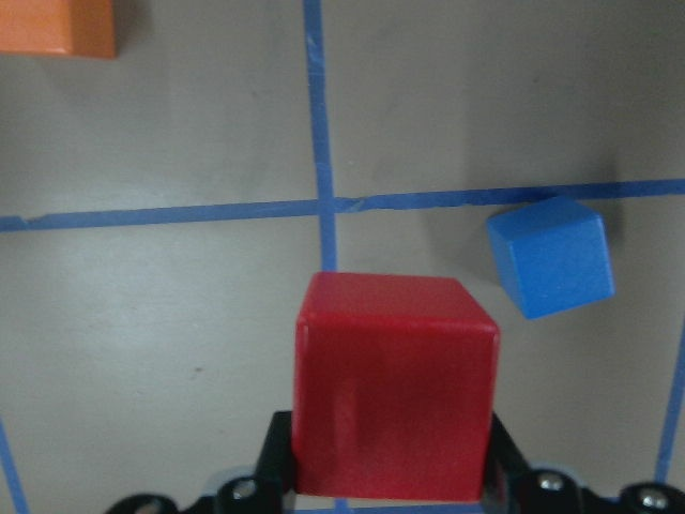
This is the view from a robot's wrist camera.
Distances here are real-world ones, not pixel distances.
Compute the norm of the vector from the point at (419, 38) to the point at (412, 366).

21.6 cm

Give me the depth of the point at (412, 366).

12.1 cm

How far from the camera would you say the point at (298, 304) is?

32.5 cm

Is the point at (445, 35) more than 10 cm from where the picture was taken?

Yes

